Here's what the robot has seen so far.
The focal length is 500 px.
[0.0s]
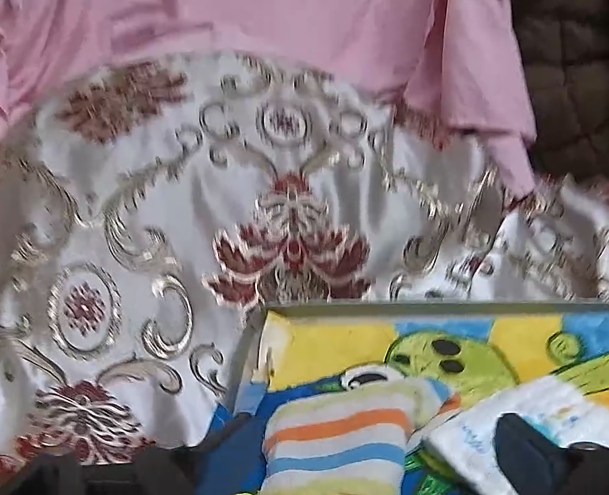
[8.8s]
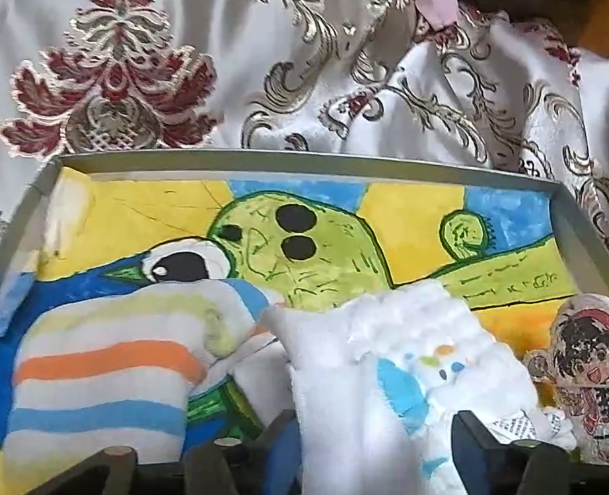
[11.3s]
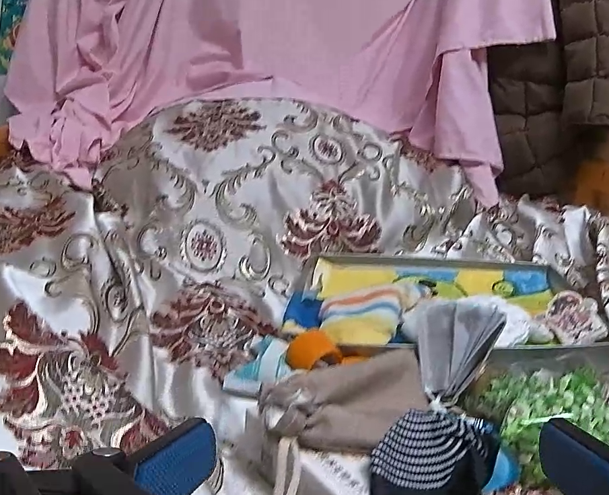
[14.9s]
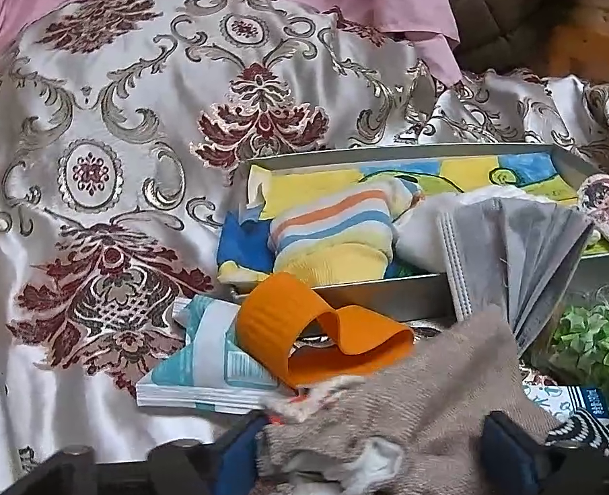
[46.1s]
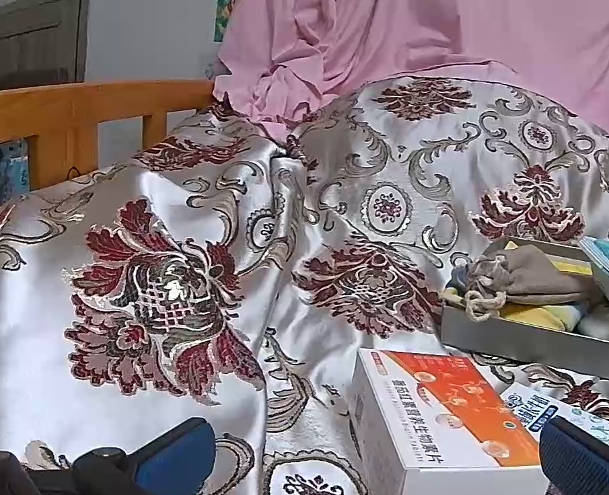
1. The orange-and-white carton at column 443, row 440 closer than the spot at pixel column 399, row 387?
yes
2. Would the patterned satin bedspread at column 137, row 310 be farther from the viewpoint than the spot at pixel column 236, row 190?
no
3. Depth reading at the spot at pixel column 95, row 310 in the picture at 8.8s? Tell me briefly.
About 19.9cm.
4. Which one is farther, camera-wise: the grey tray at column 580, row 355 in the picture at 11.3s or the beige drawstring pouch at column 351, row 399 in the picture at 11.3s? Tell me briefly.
Looks like the grey tray.
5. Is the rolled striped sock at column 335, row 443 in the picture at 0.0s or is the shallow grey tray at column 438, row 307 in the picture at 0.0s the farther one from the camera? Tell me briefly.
It's the shallow grey tray.
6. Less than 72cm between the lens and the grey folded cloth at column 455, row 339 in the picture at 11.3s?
yes
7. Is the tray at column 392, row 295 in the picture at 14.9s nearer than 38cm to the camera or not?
yes
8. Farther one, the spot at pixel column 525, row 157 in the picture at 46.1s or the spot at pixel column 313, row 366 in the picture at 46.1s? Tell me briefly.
Looks like the spot at pixel column 525, row 157 in the picture at 46.1s.
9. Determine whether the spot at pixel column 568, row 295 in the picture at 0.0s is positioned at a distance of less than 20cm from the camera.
no
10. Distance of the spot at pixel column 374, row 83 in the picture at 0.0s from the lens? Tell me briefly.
I'd say 85.2cm.
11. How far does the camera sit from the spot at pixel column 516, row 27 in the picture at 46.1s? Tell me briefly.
The spot at pixel column 516, row 27 in the picture at 46.1s sits about 97.2cm away.
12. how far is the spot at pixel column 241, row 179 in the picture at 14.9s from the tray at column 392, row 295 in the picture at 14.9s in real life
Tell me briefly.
About 21.9cm apart.
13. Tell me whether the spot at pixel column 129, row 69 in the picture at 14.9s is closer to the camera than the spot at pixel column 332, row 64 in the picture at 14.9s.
yes
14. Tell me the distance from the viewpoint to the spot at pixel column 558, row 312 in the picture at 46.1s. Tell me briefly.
About 38.1cm from the camera.
